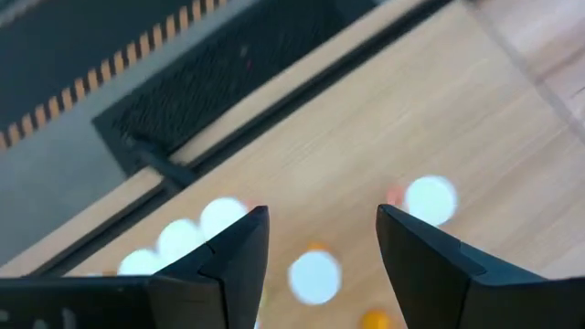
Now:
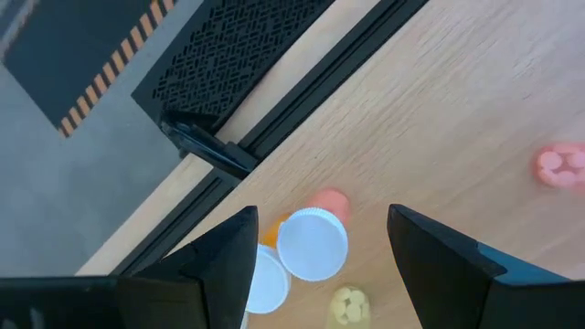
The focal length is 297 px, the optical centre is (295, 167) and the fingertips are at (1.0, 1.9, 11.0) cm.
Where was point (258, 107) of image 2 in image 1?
[206, 140]
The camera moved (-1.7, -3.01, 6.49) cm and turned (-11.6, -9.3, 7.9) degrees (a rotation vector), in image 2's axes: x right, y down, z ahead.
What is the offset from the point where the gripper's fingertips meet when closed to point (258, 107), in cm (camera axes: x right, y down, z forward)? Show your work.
Same point in image 1: (206, 140)
Lens distortion: small
Without the rotation = (206, 140) rotated by (11.6, 9.3, -7.9) degrees = (247, 89)
Parallax in y = 89 - 107 = -18 px
Pixels from centre = 89 - 167 = -78 px
Depth = (focal length * move down - pixels from centre * move ahead) / parallax = (297 * (-3.01) - (-78) * 6.49) / (-18) = (-893.97 - (-506.22)) / (-18) = -387.75 / (-18) = 21.5 cm
Right of the camera = (x - centre x) * depth / focal length = (258 - 295) * 21.5 / 297 = -2.7 cm
Down from the camera = (y - centre y) * depth / focal length = (107 - 167) * 21.5 / 297 = -4.3 cm
From the fingertips = (right, down, depth) - fingertips = (-2.7, -4.3, 21.5) - (1.0, 1.9, 11.0) = (-3.7, -6.2, 10.5) cm
Between the fingers? no
